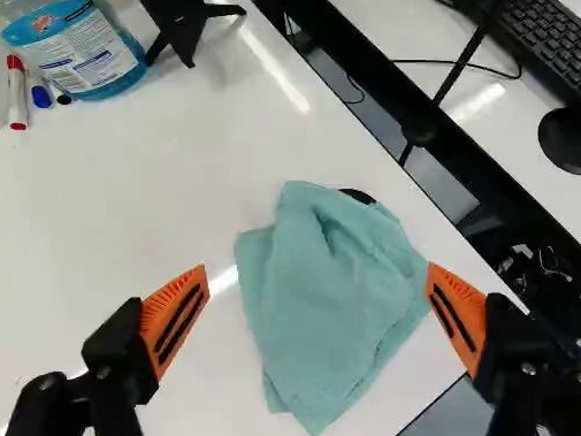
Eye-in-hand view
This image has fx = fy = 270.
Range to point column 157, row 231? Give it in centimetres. 32.7 cm
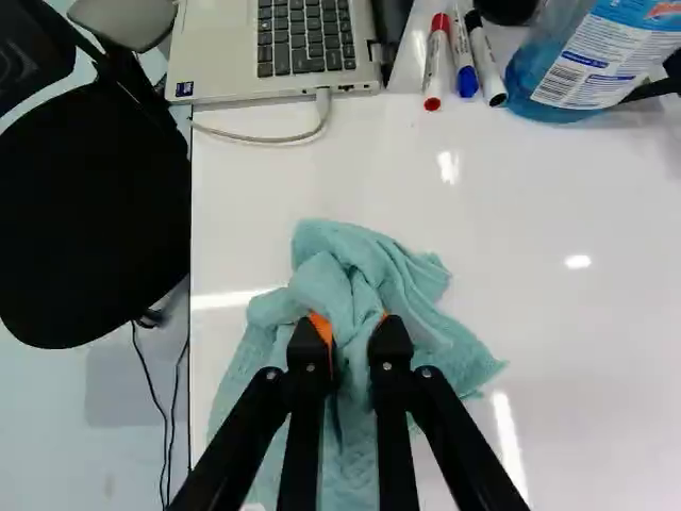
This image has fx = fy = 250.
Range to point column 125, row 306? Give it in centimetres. 49.6 cm
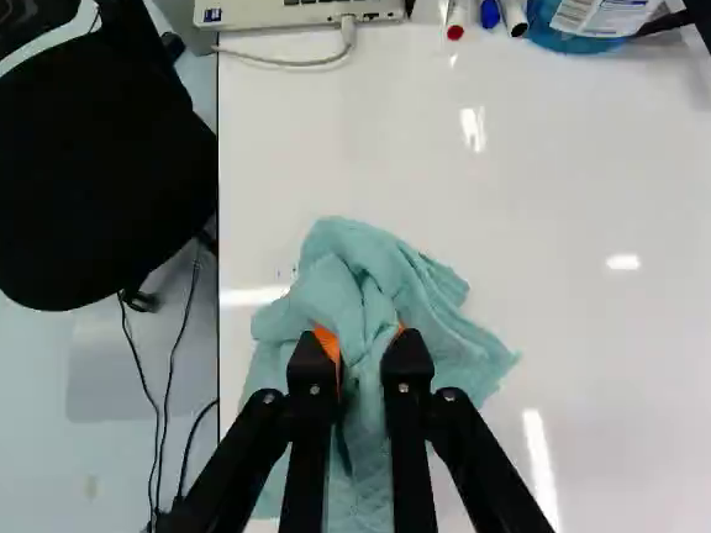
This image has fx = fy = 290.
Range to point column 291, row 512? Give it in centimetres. 8.3 cm
